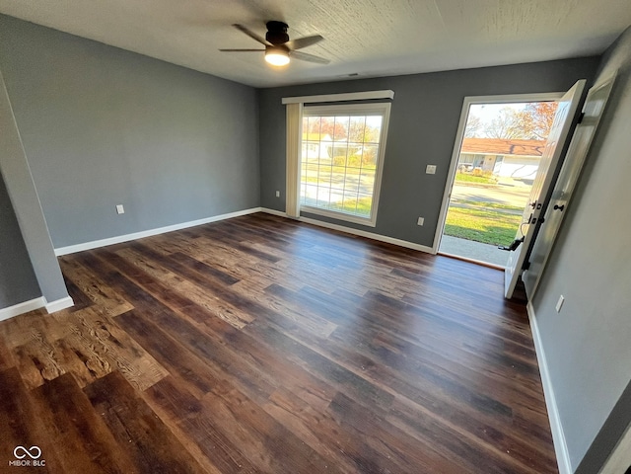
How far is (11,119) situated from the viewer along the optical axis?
159cm

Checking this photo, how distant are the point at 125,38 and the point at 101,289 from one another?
8.40 feet

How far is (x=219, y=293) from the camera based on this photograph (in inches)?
93.0

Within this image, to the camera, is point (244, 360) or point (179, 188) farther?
point (179, 188)

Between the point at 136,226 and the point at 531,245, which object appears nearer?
the point at 531,245

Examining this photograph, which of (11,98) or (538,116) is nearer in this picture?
(11,98)

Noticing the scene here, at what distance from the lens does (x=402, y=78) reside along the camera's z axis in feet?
10.8

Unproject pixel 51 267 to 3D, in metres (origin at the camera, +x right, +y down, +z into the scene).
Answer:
(-2.07, 0.24, 1.95)

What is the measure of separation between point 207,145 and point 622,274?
4634 mm

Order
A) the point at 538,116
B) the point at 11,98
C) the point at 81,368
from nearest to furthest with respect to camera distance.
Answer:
the point at 81,368
the point at 11,98
the point at 538,116

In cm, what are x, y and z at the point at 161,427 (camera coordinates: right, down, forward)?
(-77, 95, 125)

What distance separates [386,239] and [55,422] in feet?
12.2

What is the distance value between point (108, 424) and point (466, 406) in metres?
1.92

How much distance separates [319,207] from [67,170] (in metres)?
3.44

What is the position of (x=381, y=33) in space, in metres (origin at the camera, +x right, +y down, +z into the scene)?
(0.55, -1.72, 2.10)

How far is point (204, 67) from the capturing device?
3.46 m

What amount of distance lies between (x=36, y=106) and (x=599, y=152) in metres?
4.92

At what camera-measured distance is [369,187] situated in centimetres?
399

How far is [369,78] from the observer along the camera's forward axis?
11.5 ft

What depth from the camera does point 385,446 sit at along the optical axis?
122 centimetres

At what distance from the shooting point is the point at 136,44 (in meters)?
2.76

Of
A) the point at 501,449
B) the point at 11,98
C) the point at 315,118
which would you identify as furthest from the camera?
the point at 315,118

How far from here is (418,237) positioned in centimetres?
363
